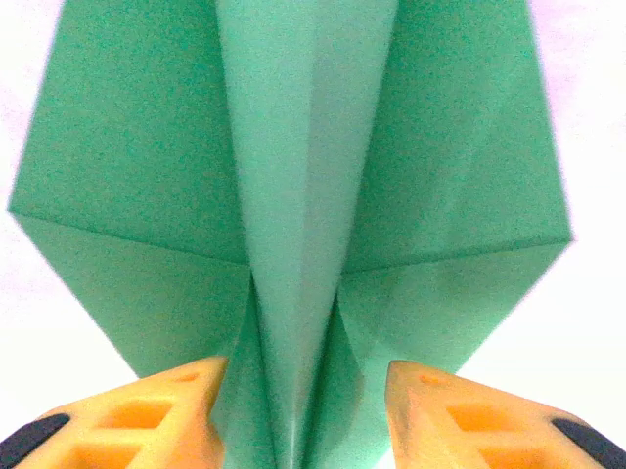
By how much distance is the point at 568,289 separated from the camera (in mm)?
111

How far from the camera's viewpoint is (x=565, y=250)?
108mm

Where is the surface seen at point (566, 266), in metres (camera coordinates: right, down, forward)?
(0.075, 0.008, 0.109)

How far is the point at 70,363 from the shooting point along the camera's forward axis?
0.376ft

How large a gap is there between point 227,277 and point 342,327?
1.22 inches

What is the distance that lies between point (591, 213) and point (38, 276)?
15.7 centimetres

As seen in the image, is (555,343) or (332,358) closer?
(332,358)

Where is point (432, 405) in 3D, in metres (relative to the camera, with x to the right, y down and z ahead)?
(0.022, 0.030, 0.068)

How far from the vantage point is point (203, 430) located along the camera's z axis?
7.1 centimetres

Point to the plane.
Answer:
[304, 195]

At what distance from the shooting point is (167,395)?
0.234 feet

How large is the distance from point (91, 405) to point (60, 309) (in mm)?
56

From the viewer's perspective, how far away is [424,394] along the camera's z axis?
72mm

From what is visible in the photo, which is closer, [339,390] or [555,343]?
[339,390]

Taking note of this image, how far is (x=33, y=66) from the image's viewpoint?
3.81 inches

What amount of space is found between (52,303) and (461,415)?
111mm

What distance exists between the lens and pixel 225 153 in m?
0.091

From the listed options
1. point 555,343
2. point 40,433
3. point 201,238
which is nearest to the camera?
point 40,433
